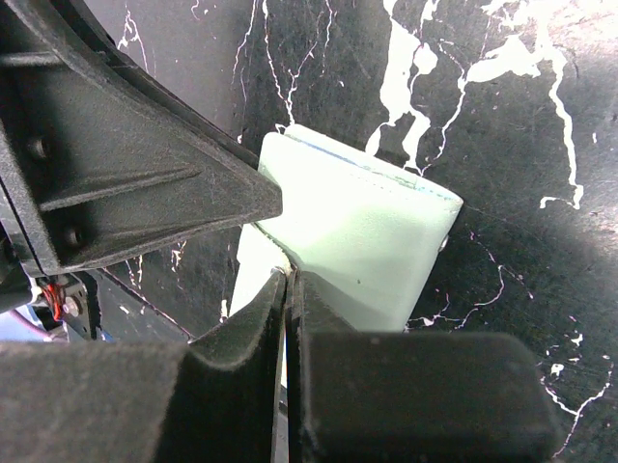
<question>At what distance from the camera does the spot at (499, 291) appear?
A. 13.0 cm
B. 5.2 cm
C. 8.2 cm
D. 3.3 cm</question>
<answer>A</answer>
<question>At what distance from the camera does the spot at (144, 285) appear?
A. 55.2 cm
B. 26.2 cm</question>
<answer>B</answer>
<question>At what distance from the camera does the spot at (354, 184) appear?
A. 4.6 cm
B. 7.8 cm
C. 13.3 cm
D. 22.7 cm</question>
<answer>C</answer>
